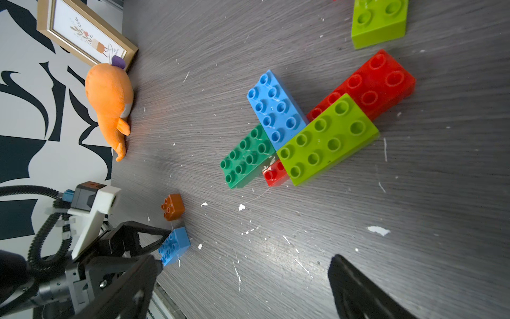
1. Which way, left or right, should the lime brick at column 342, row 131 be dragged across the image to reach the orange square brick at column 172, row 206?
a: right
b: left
b
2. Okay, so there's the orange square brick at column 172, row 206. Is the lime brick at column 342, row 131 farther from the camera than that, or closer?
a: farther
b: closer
b
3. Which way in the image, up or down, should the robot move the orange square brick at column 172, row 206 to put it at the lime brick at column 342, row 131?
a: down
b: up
b
